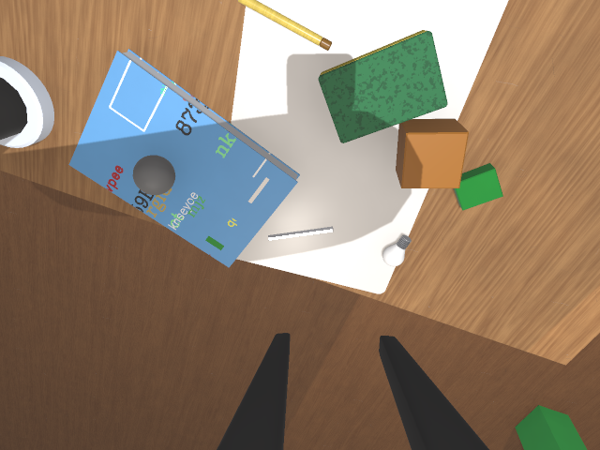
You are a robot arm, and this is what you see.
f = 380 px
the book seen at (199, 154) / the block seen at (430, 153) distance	223 mm
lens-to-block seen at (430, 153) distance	327 mm
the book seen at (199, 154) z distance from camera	384 mm
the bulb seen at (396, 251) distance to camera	414 mm
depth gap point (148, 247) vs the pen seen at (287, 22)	952 mm
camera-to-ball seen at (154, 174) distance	360 mm
